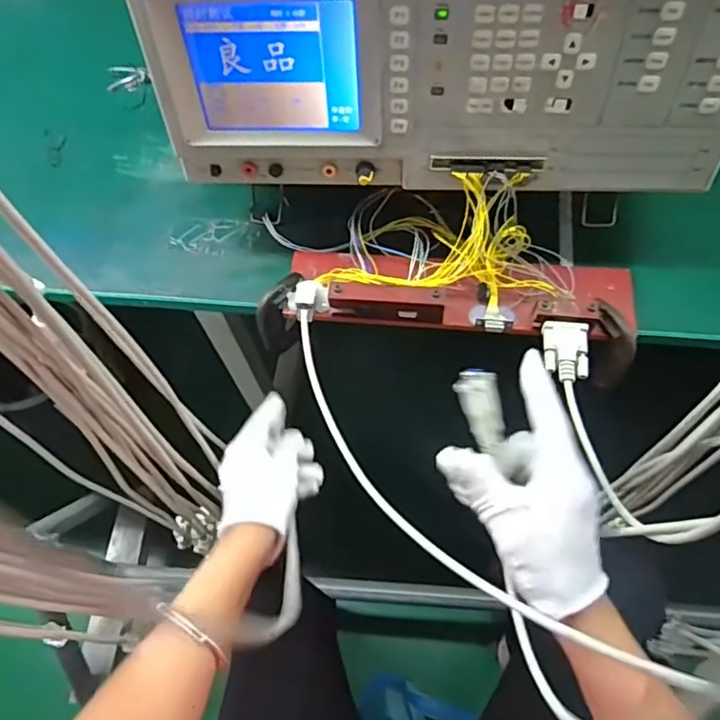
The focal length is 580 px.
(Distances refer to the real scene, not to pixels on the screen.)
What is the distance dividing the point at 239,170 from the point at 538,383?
0.292 m

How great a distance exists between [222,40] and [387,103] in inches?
4.80

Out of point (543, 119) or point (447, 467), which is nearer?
point (447, 467)

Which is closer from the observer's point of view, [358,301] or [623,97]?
[623,97]

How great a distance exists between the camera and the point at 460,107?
41.7 centimetres

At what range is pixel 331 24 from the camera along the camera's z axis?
0.388m

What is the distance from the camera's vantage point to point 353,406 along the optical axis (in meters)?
0.661

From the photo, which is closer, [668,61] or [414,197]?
[668,61]

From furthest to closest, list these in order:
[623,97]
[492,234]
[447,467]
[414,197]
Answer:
[414,197]
[492,234]
[623,97]
[447,467]

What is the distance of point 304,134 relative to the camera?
451 mm

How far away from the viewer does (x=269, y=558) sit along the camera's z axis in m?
0.455

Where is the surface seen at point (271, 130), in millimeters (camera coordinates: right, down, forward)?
(-68, -178, 451)

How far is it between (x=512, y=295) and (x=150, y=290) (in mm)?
327

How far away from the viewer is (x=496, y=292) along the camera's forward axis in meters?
0.491

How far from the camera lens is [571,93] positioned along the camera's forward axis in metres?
0.405

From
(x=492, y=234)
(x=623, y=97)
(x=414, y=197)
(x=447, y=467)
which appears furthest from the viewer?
(x=414, y=197)

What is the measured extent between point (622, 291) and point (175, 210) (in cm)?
42.6

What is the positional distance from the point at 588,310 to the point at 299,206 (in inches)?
11.21

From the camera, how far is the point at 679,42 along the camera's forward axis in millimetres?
374

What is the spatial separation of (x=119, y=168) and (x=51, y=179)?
74mm

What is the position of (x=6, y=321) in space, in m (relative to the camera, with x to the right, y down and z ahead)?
(-0.187, -0.020, 0.307)

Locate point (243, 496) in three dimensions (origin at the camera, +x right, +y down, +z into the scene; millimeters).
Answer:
(-95, 112, 475)

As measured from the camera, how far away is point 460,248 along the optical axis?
48.0 centimetres
